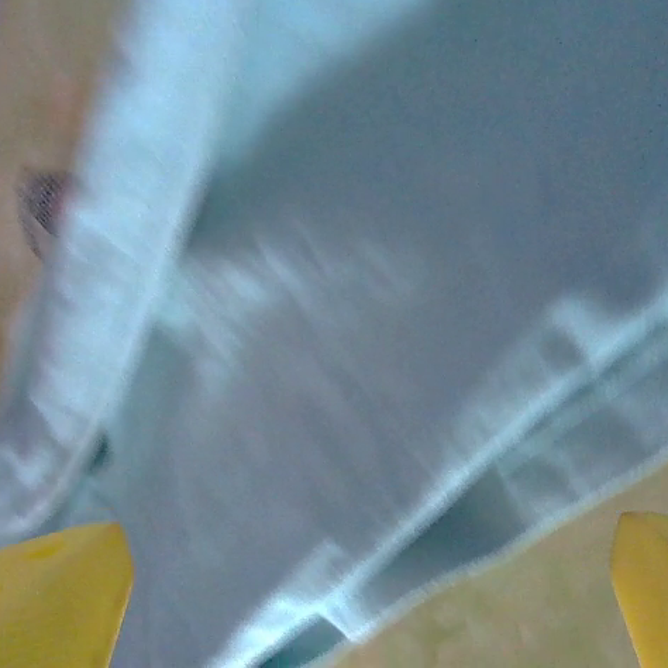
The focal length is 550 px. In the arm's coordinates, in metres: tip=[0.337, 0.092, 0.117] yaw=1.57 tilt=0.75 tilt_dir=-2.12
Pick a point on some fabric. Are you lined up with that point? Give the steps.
Fabric: pixel (379, 309)
Going straight down, the gripper lands at: (569, 425)
Error right in the picture ~ -0.069 m
Error up in the picture ~ 0.036 m
Picture right, in the arm's axes = (cos(yaw), sin(yaw)) = (cos(1.57), sin(1.57)) = (0.001, 1.000)
Picture up, in the arm's axes = (-sin(yaw), cos(yaw)) = (-1.000, 0.001)
Move = error right * picture right + error up * picture up = -0.069 * (0.001, 1.000) + 0.036 * (-1.000, 0.001) = (-0.036, -0.069) m
Target = tip + move = (0.337, 0.092) + (-0.036, -0.069) = (0.301, 0.023) m
Length of the move = sqrt((-0.036)**2 + (-0.069)**2) = 0.078 m
Lined up (within 0.02 m)? 0.078 >= 0.02, so no
